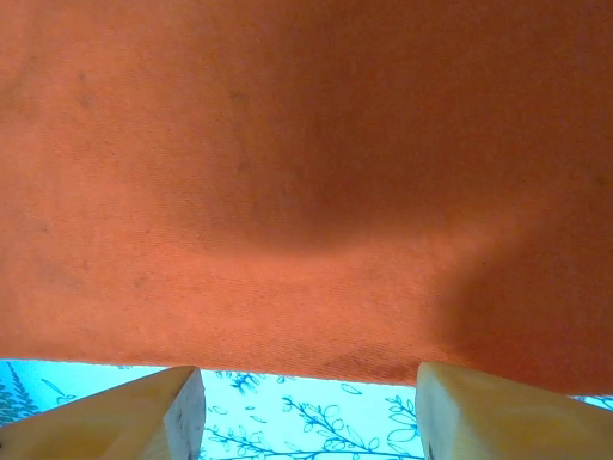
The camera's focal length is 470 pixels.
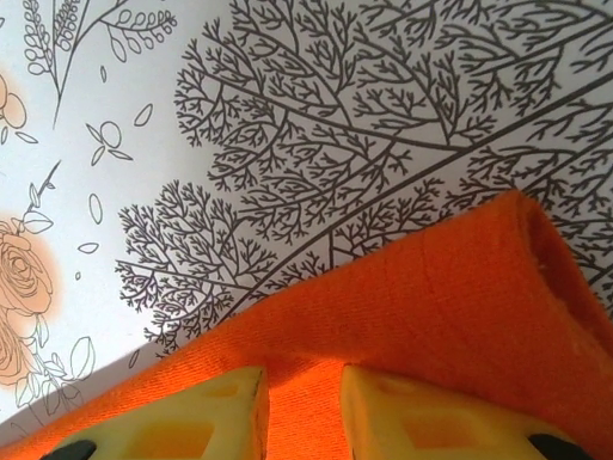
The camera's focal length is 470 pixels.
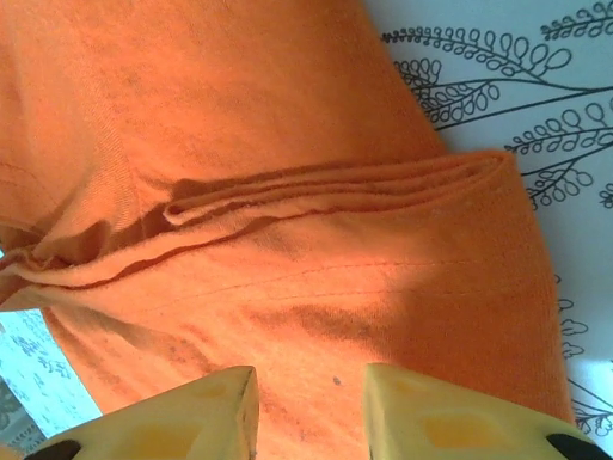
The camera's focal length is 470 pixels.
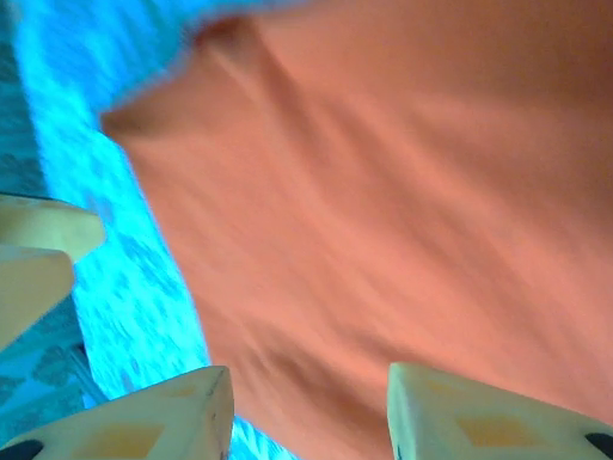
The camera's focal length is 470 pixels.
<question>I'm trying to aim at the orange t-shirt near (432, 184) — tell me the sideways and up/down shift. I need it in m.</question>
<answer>0.037 to the right; 0.019 up</answer>
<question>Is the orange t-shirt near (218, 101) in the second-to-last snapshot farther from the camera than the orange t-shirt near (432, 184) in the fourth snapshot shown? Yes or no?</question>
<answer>No</answer>
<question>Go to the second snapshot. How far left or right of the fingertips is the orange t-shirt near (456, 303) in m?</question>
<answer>0.022 to the right</answer>
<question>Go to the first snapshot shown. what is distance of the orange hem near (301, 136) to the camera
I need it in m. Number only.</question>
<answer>0.096</answer>
